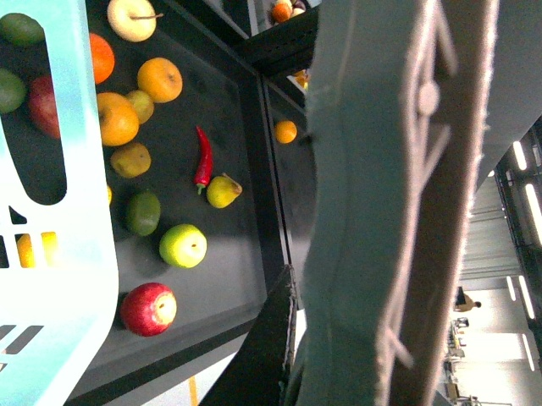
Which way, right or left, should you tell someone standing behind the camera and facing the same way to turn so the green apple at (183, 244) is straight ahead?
left
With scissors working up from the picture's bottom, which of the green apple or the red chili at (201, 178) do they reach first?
the green apple
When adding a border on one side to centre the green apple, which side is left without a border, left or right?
right
